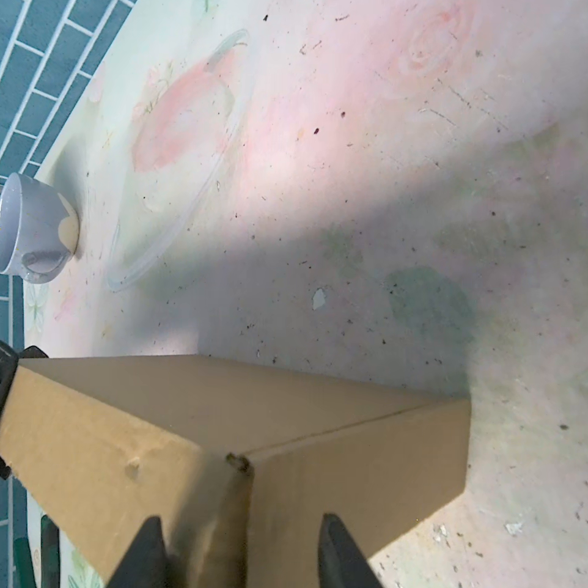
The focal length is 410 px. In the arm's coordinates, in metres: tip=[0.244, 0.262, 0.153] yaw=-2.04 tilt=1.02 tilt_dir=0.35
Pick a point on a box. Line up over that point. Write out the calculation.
Box: at (237, 449)
Where the gripper would land: (233, 537)
Gap right in the picture: about -0.001 m
Gap up in the picture: about 0.017 m
Picture right, in the arm's axes = (cos(yaw), sin(yaw)) = (cos(-2.04), sin(-2.04)) = (-0.452, -0.892)
Picture up, in the arm's axes = (-sin(yaw), cos(yaw)) = (0.892, -0.452)
Move = gap right * picture right + gap up * picture up = -0.001 * (-0.452, -0.892) + 0.017 * (0.892, -0.452) = (0.016, -0.007) m
Goal = tip + move = (0.244, 0.262) + (0.016, -0.007) = (0.260, 0.255) m
Length of the move = sqrt(0.016^2 + (-0.007)^2) = 0.017 m
Lined up before moving (within 0.02 m)? 0.017 < 0.02, so yes
